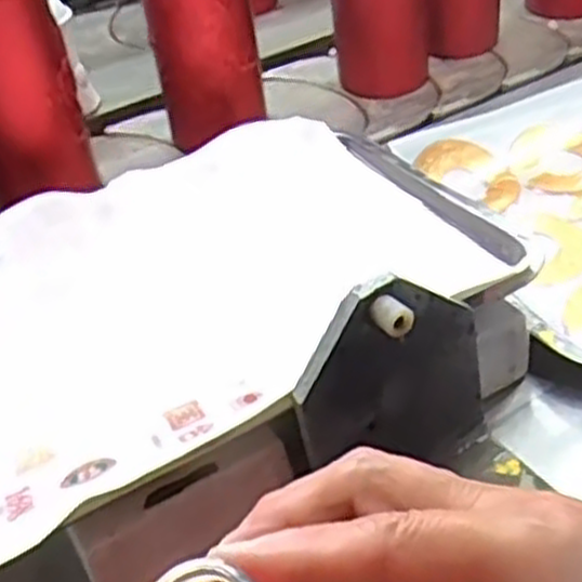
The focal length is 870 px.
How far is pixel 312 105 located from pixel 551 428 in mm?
408

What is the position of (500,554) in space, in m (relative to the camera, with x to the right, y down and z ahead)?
(0.049, 0.062, 0.202)

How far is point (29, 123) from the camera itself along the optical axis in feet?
2.12

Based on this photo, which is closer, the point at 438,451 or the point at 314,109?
the point at 438,451

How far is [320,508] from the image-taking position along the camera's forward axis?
236 millimetres

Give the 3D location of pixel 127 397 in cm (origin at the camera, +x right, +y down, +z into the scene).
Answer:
(-8.7, 5.7, 47.5)

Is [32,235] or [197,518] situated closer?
[197,518]

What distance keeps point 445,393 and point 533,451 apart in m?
0.08

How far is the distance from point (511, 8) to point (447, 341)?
605 millimetres

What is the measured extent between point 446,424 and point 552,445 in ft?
0.25

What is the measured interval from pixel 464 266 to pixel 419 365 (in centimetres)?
14.3

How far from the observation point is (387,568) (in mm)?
204

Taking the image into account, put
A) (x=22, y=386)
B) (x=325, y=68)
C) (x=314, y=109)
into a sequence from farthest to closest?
(x=325, y=68), (x=314, y=109), (x=22, y=386)

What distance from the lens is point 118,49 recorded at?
3.118ft

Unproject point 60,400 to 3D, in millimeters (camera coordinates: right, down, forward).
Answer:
(-123, 59, 481)

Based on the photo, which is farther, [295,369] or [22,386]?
[22,386]

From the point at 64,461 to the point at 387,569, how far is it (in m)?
0.27

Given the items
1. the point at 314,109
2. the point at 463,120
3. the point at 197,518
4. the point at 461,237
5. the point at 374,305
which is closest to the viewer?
the point at 374,305

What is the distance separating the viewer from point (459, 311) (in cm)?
42.0

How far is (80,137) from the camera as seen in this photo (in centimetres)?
67.5

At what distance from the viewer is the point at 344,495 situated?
0.24 metres

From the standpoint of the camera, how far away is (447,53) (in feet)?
2.82

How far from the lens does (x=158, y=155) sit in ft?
2.44
